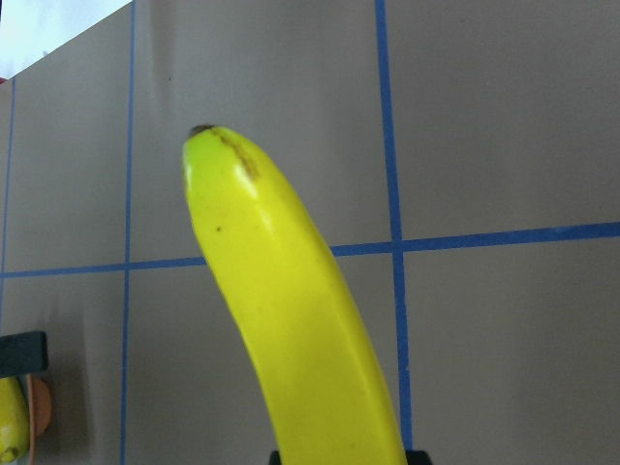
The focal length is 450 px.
From this vantage point, how far off is the point at 178,330?
Answer:
0.547 m
camera to the point at 269,440 distance pls
Answer:
0.455 m
Which is more close to camera, the point at 389,378 or the point at 587,116?
Answer:
The point at 587,116
Compute the depth of the point at 561,107 in camera coordinates.
Answer:
0.329 m
Estimate the distance between the camera and the point at 391,160.
Answer:
0.403 m
Tell me how far into the scene the point at 343,215 sits, measured from the camera.
Answer:
0.427 m
Between the point at 561,107 and the point at 391,160, how far is it?
Answer:
0.137 m
